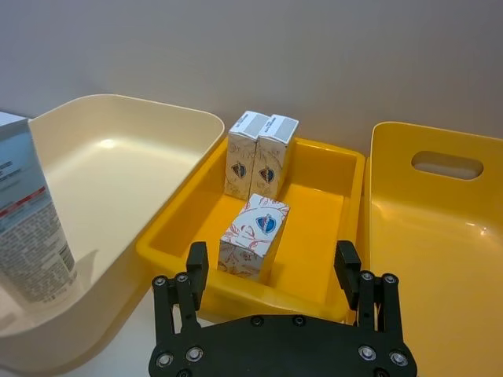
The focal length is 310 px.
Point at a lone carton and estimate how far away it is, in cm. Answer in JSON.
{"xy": [254, 237], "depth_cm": 23.0}
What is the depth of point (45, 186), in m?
0.236
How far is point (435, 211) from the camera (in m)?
0.405
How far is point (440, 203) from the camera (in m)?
0.398
